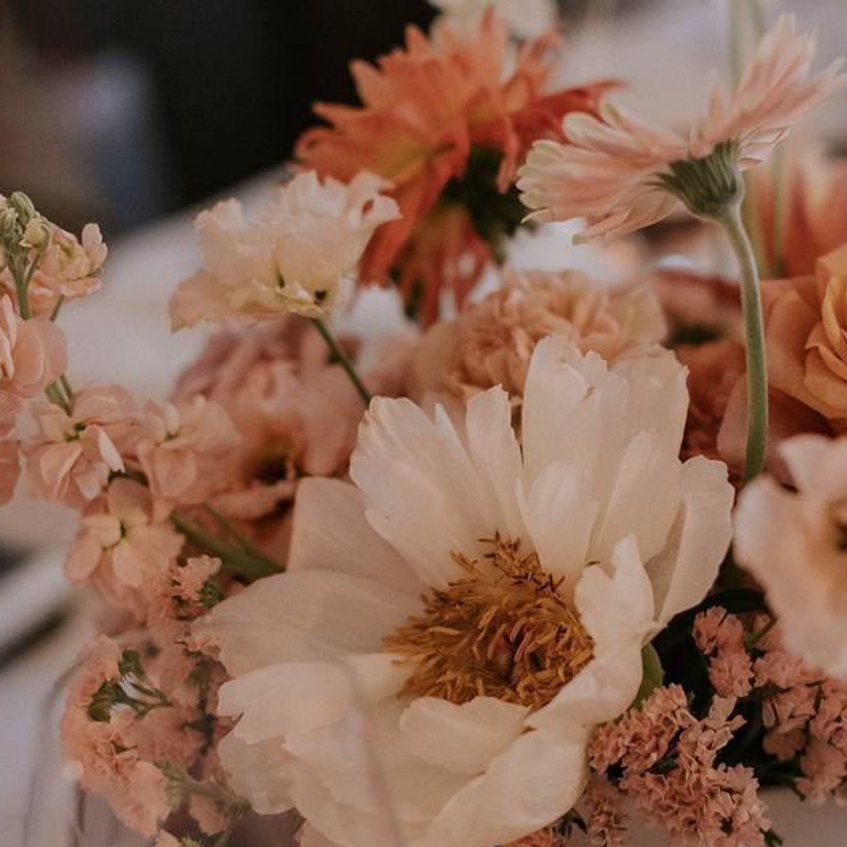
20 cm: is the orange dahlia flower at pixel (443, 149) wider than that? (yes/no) No.
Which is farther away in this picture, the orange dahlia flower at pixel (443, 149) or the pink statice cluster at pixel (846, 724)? It's the orange dahlia flower.
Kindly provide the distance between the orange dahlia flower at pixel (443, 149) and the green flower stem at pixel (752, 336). It's about 17.2 cm.
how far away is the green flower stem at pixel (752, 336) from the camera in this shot I'd estimate 46.0 cm.
